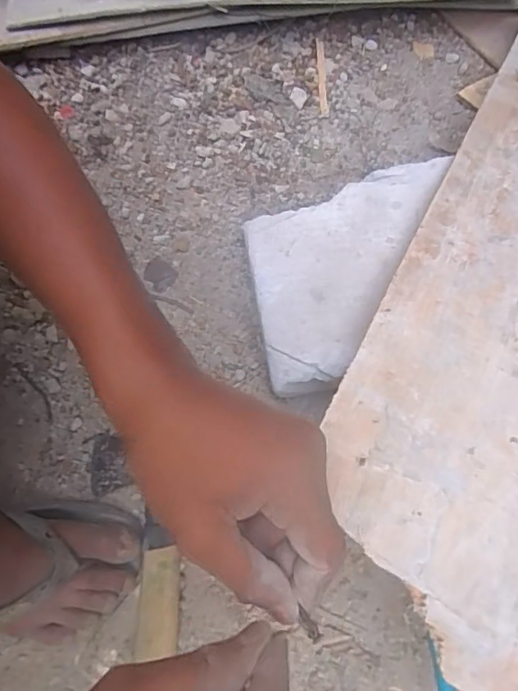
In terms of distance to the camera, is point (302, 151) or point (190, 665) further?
point (302, 151)

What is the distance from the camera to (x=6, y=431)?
53.2 centimetres

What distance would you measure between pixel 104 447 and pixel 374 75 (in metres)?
0.560

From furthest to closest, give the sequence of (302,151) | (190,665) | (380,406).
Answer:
1. (302,151)
2. (380,406)
3. (190,665)

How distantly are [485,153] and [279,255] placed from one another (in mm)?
237

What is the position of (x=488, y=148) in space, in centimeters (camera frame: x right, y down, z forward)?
(23.9, -20.7, 47.3)

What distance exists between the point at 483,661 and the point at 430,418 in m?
0.162

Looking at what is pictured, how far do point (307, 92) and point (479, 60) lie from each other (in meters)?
0.237

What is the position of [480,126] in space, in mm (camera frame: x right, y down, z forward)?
(236, -236, 483)

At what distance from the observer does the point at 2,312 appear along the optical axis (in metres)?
0.573

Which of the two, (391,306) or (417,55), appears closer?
(391,306)

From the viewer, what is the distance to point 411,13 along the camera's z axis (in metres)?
0.634

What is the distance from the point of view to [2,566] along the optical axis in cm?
45.0

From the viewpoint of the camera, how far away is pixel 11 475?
1.687ft

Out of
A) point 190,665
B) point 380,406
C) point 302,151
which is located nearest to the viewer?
point 190,665

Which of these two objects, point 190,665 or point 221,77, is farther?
point 221,77

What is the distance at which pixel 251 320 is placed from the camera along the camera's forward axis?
0.534 metres

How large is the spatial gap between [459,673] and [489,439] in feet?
0.516

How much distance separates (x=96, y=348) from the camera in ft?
0.839

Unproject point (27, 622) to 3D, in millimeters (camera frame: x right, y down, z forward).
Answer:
(-186, 221, 455)

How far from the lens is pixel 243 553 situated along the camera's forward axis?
0.237 metres

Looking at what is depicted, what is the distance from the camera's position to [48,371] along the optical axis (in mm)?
543

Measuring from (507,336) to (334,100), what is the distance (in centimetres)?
38.5
